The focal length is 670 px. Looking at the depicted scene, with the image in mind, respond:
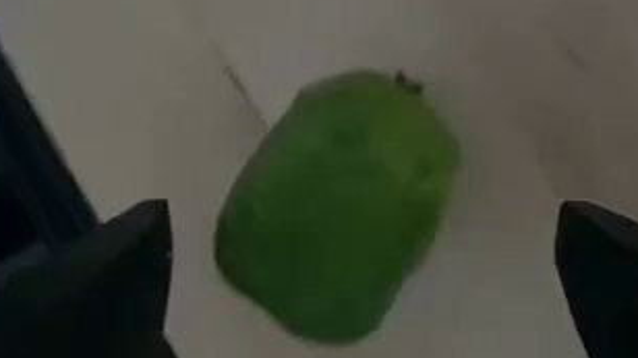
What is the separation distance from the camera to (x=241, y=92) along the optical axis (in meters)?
0.16

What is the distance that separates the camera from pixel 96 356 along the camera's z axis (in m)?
0.08

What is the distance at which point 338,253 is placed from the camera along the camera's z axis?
4.66 inches

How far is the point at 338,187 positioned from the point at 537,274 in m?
0.05

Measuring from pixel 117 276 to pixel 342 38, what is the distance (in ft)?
0.27

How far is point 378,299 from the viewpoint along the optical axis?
4.86 inches

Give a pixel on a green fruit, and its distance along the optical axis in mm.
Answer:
(338, 203), 116 mm

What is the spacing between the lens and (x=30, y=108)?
7.09 inches

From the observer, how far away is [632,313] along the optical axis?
0.289 ft

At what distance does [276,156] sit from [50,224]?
0.302 ft

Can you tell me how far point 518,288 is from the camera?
0.472ft

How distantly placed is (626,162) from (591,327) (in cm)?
4.6

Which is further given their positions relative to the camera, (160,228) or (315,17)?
(315,17)

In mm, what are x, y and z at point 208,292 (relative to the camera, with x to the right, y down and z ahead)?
(-28, 28, 171)

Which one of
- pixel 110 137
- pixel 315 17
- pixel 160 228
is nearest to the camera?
pixel 160 228

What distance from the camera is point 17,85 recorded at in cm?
18.0

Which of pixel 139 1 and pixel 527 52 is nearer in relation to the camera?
pixel 527 52

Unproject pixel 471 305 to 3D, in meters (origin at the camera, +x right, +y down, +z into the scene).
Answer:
(0.033, 0.027, 0.148)
